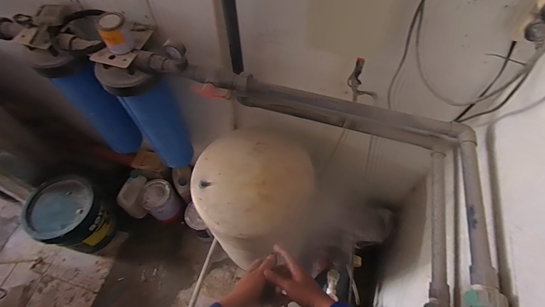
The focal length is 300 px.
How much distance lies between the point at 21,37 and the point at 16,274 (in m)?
1.193

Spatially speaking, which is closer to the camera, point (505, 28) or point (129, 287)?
point (505, 28)

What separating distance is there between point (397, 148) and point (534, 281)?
71.2 cm

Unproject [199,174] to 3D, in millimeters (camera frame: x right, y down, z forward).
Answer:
(-228, 66, 947)

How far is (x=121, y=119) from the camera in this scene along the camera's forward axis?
1167 millimetres

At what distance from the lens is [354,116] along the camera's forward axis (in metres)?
0.857

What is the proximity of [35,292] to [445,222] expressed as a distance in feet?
5.814

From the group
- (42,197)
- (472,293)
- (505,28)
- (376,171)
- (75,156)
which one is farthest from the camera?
(75,156)

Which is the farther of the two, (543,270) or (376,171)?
(376,171)

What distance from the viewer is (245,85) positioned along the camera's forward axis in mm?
779

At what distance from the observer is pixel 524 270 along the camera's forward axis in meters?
0.502

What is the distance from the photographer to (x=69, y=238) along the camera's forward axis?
1309 mm

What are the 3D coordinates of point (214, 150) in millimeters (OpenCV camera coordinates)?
(-185, -9, 966)

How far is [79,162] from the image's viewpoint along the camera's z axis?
1.665m

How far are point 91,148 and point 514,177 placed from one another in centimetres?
182.4

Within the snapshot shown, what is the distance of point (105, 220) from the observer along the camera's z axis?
4.843ft

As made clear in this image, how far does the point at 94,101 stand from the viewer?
1.023m

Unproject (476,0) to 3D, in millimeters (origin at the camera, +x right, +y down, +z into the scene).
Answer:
(389, -292, 578)

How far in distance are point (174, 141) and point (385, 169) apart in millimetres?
854

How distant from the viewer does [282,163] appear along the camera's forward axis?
35.48 inches

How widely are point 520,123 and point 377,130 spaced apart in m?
0.350

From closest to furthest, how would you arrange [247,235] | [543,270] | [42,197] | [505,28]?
[543,270] < [505,28] < [247,235] < [42,197]

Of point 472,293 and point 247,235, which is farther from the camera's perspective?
point 247,235
